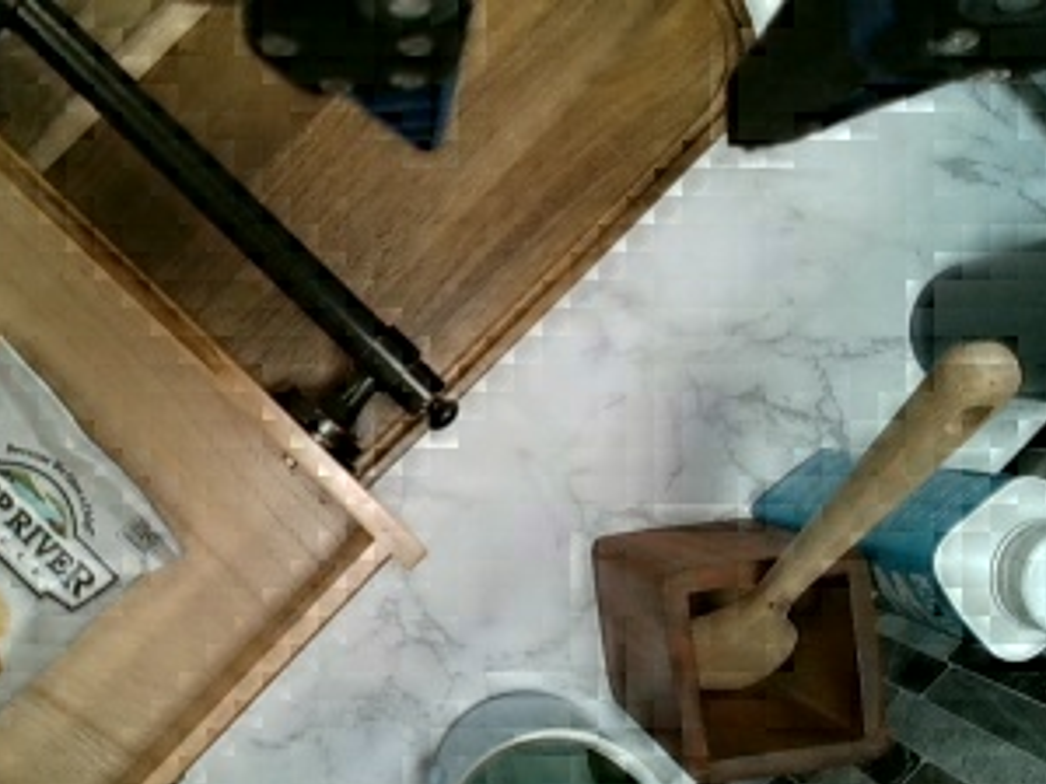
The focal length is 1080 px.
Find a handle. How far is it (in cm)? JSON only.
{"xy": [970, 386], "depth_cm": 29.5}
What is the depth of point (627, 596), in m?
0.513
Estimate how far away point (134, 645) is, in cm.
52.7
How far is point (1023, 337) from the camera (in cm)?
49.4
